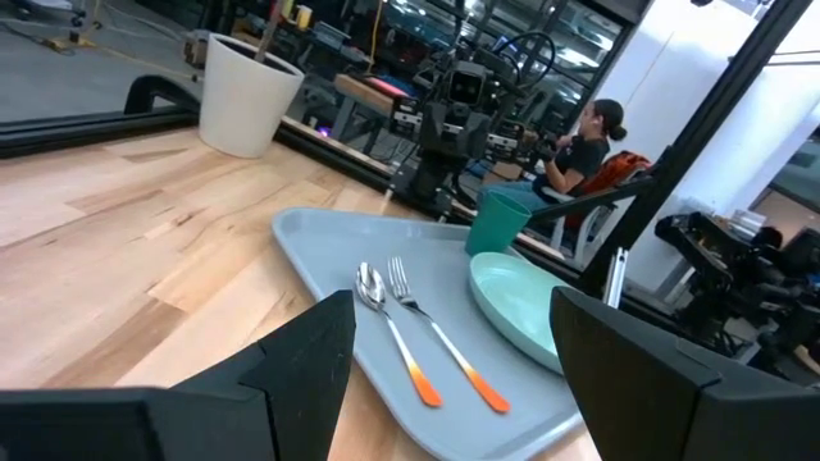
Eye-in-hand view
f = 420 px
The gripper's remaining advance to be level with the spoon handle at x=431, y=398 is 18.1 cm.
The approach depth from the fingertips to the fork is about 34.0 cm.
To face the spoon handle at x=431, y=398 head-on, the arm should shift in its camera frame down.
In this image, the fork sits on the gripper's left.
